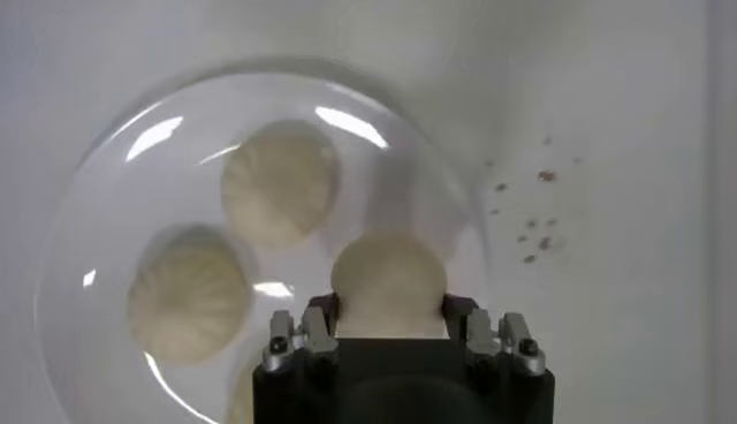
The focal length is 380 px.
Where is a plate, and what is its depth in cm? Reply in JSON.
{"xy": [144, 190], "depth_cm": 30.7}
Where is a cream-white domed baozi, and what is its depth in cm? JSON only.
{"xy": [278, 183], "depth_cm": 32.6}
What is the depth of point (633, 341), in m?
0.374
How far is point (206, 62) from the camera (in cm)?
32.1
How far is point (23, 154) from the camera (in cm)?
30.3
